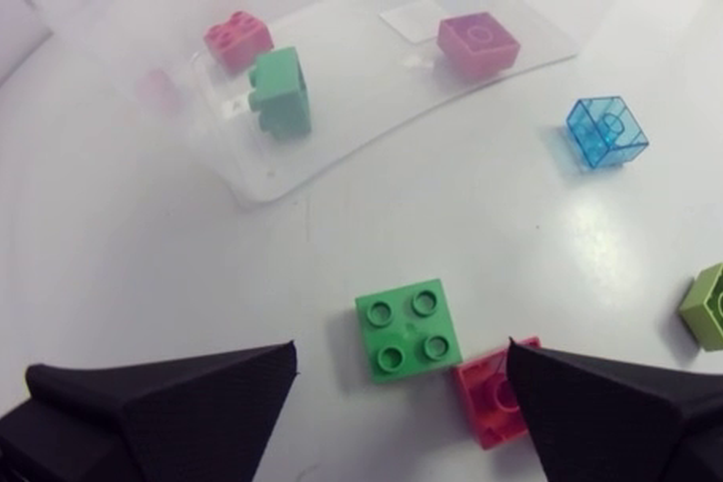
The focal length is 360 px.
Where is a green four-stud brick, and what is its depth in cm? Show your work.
Location: (408, 332)
Edges: (364, 342), (450, 320)
Size in the image = sqrt((450 - 364)^2 + (342 - 320)^2) = 89 px
True size: about 3.1 cm
Distance = focal length * true size / size in the image = 360 * 3.1 / 89 = 12.5 cm
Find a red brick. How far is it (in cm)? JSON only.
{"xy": [493, 398], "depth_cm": 11.3}
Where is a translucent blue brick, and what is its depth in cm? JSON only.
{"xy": [606, 130], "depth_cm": 14.6}
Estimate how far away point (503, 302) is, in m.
0.145
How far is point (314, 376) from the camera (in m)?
0.136
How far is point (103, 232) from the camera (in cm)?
15.2
